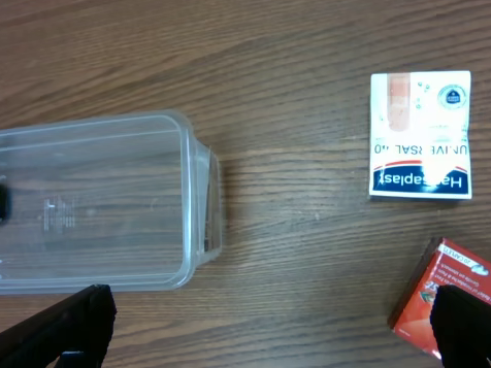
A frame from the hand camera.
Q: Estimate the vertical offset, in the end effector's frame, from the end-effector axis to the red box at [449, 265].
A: down by 98 millimeters
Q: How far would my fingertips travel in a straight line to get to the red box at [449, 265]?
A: 223 millimeters
